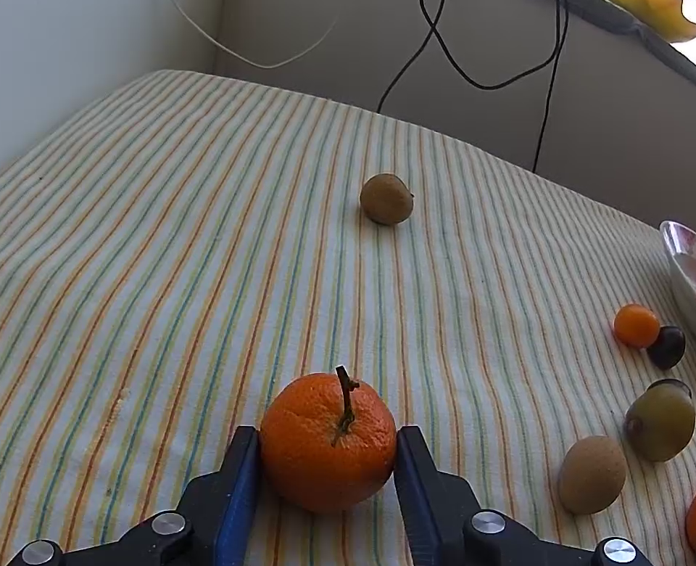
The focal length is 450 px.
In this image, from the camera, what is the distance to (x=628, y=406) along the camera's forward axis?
0.581ft

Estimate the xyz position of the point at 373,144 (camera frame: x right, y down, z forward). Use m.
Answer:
(0.018, -0.093, 0.290)

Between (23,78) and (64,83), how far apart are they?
0.140ft

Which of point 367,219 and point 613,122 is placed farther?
point 613,122

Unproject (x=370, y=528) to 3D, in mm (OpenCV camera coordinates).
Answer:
(7, 68, 110)

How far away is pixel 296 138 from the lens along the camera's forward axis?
0.269m

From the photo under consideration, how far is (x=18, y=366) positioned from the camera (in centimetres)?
11.4

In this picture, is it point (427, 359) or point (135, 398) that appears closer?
point (135, 398)

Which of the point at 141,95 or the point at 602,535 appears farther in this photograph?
the point at 141,95

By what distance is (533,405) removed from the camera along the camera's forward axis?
0.523ft

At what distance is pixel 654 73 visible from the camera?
0.419 meters

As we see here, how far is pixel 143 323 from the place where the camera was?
0.463 feet

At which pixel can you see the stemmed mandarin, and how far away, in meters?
(329, 451), 0.098 meters

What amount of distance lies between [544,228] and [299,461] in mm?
239

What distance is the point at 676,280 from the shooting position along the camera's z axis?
243 mm

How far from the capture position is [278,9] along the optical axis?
0.438 metres

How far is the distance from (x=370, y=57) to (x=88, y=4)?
12.89 inches

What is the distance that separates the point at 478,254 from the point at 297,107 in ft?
0.566
